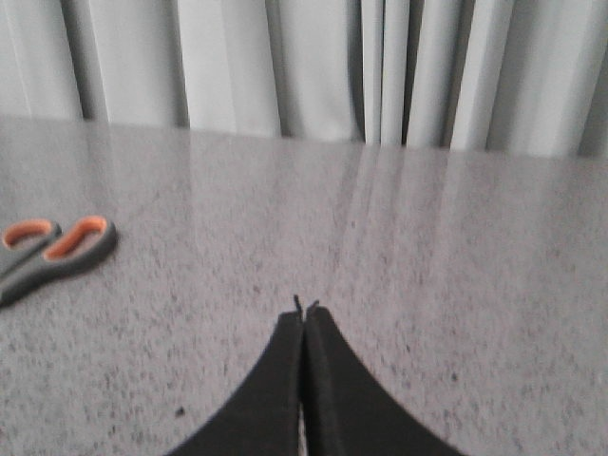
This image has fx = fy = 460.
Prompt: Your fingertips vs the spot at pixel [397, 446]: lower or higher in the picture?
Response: higher

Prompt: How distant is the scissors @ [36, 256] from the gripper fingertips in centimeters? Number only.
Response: 25.4

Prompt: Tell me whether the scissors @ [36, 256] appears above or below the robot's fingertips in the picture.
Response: above

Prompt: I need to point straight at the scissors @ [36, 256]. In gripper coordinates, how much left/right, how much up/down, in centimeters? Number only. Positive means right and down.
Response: [-17.2, 5.8]

